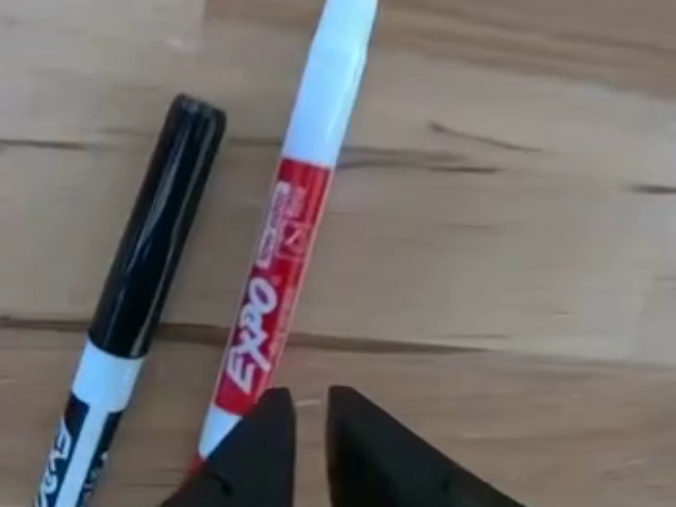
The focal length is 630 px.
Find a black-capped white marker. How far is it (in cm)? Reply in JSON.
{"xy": [168, 202], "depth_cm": 11.0}
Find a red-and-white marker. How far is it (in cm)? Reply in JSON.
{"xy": [348, 14], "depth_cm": 10.6}
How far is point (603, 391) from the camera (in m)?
0.140
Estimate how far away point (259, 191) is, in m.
0.118
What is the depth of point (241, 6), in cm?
11.0
